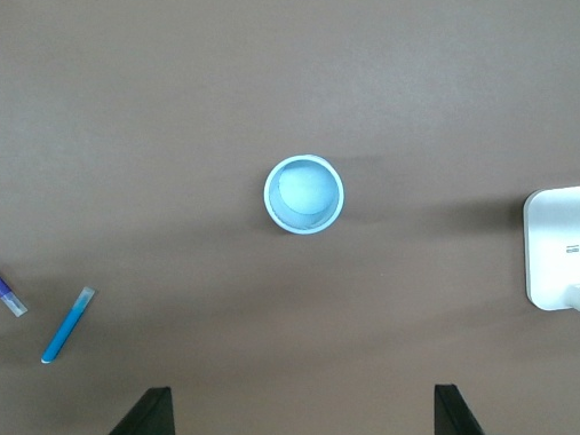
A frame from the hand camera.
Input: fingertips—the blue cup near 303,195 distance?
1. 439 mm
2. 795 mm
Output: 1.
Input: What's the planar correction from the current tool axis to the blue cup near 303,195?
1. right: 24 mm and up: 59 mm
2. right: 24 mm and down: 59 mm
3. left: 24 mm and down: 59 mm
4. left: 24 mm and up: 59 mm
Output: 4.
